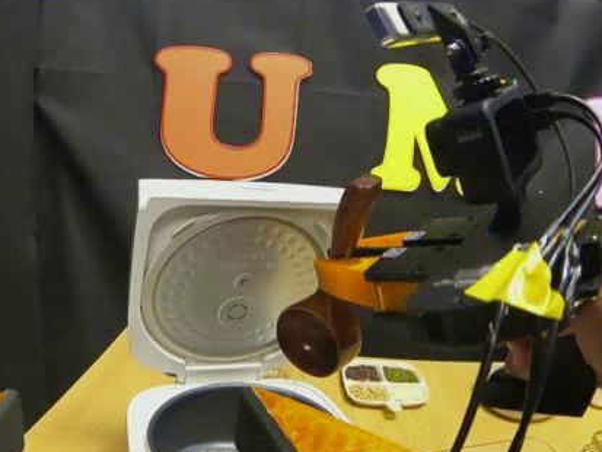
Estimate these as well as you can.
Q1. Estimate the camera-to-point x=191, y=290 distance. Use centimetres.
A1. Measured from the camera, point x=191, y=290 is 43.1 cm away.

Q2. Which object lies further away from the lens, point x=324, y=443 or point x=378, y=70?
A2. Between point x=324, y=443 and point x=378, y=70, the more distant from the lens is point x=378, y=70.

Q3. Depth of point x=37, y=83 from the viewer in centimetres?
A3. The distance between the lens and point x=37, y=83 is 79.5 cm.

